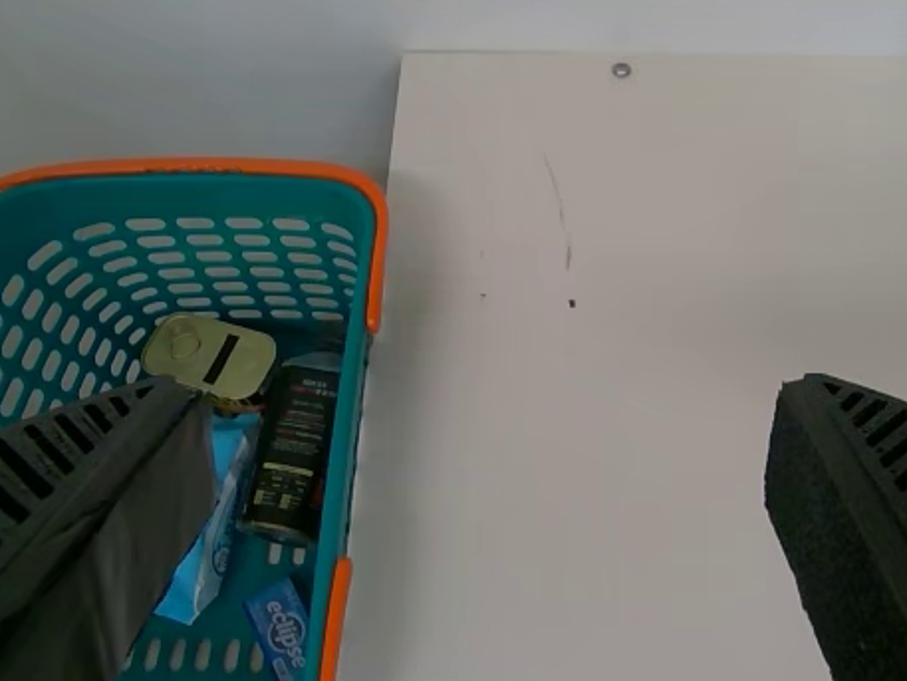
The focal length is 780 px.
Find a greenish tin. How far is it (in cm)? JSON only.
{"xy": [213, 356], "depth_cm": 58.7}
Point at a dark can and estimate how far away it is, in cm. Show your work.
Pixel: (290, 449)
Opposite edges: (276, 538), (312, 367)
Span in the image = √((312 - 276)² + (538 - 367)²) = 175 px
Actual span ≈ 12.1 cm
Depth = focal length · actual span / span in the image = 780 · 12.1 / 175 = 53.9 cm
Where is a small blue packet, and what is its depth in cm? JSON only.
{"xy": [280, 636], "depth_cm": 51.8}
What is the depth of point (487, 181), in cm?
54.3
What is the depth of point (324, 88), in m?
0.62
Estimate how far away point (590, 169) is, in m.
0.55
